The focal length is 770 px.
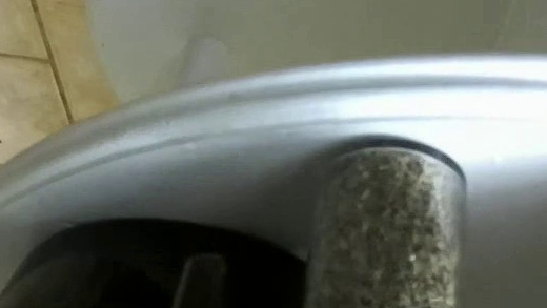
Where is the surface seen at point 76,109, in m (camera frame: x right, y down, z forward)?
(-0.324, -0.071, 1.281)

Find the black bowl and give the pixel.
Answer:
(102, 275)

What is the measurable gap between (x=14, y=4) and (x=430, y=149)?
1.00 m

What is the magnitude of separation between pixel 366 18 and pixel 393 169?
0.35 metres

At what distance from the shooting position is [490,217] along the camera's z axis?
233 mm

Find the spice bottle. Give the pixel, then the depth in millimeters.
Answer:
(385, 275), 185 millimeters

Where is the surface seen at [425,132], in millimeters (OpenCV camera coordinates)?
(41, -6, 210)

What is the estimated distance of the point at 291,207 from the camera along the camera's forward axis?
9.70 inches

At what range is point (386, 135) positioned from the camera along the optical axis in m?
0.21

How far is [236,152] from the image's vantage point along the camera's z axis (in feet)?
0.75

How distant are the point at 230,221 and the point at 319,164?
46 millimetres

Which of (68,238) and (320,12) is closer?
(68,238)

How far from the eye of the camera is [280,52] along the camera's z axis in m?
0.58

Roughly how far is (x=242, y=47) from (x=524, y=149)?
0.39 metres

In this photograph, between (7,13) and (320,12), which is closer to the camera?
(320,12)

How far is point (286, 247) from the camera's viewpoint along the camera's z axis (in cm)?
26.6

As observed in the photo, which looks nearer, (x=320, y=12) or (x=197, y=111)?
(x=197, y=111)

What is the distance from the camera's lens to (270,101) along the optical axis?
22.0 cm

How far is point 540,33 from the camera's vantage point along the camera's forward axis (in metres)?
0.42
